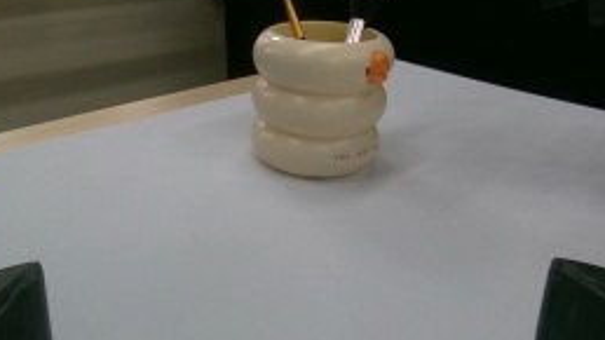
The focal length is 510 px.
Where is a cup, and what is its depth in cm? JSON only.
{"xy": [320, 94], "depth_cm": 35.3}
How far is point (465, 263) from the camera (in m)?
0.30
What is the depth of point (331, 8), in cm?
138.6
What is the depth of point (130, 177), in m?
0.39
